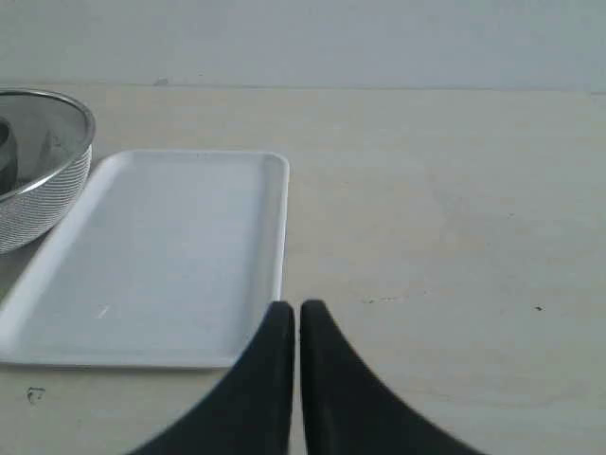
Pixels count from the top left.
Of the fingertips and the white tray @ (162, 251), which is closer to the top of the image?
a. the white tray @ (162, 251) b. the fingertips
a
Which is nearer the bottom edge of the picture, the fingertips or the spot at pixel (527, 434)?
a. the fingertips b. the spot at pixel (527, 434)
b
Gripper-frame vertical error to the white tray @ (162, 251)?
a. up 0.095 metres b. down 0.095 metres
b
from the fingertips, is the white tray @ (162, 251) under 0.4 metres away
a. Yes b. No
a
